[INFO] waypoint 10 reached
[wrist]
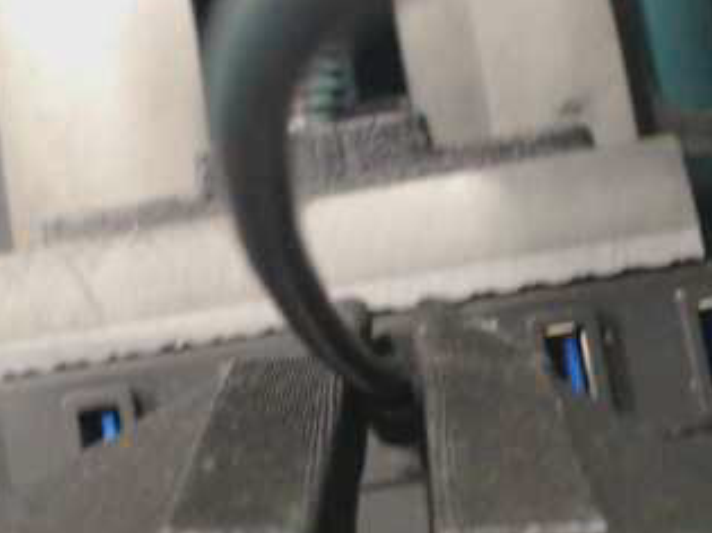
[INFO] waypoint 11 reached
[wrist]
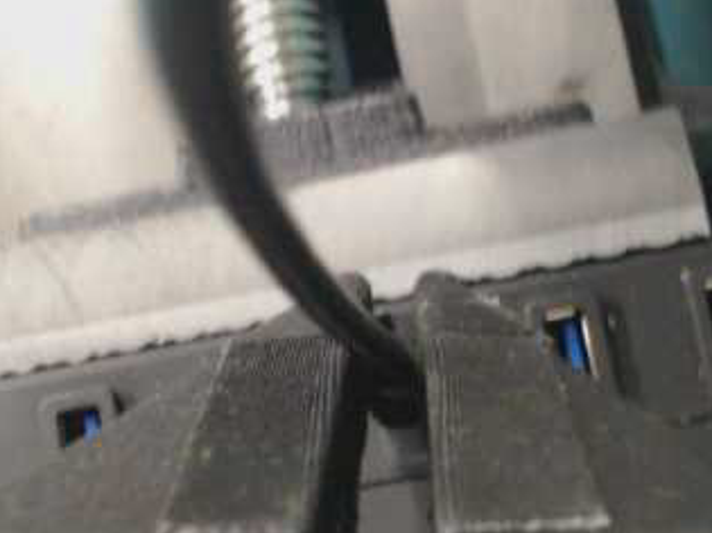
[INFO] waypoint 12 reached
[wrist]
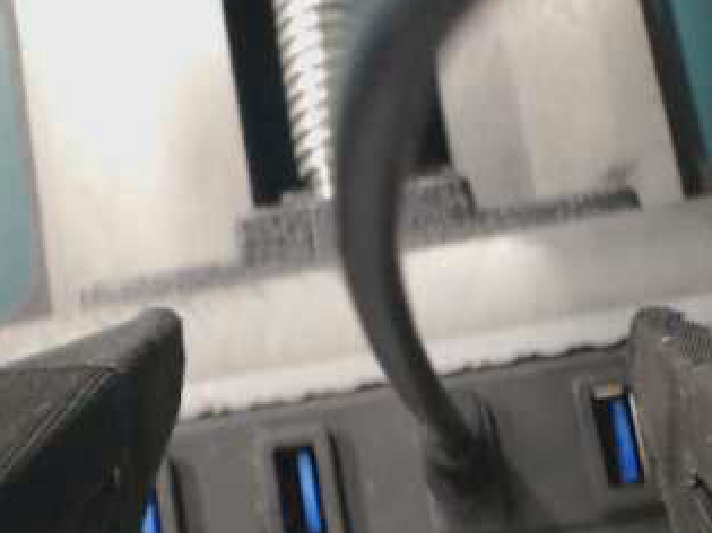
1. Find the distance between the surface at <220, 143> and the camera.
23.0 cm
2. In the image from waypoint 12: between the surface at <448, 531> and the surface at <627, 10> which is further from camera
the surface at <627, 10>
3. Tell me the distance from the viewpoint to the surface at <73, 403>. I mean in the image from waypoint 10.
19.7 cm
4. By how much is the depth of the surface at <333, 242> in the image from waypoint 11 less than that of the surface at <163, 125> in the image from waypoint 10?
3.8 cm
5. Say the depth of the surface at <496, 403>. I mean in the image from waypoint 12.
19.1 cm
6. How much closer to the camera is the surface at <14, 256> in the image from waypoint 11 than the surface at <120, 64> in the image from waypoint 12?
4.1 cm
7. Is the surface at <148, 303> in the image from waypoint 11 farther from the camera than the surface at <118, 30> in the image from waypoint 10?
no
